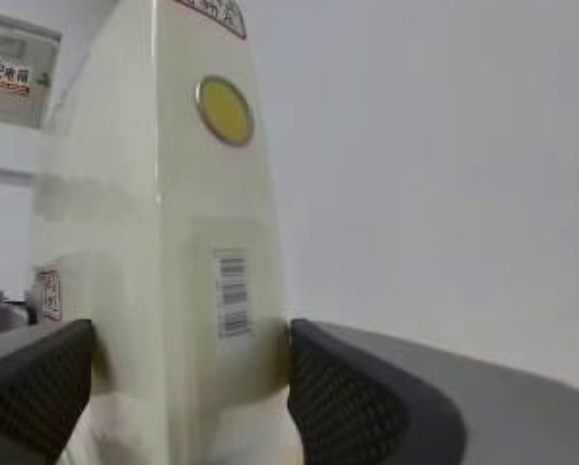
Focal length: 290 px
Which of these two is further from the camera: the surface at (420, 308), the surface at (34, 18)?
the surface at (34, 18)
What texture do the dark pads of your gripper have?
They have a raised, grid-like texture of small bumps.
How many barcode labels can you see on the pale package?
I can see one barcode label on it.
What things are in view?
A pale package, two dark gripper fingers, a pale wall, and a panel with a sign
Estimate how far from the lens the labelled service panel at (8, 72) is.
about 711 millimetres
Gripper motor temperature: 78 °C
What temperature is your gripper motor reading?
My gripper motor is reading 78 °C.
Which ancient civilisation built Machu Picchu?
The Inca
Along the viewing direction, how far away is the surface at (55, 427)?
about 60 millimetres
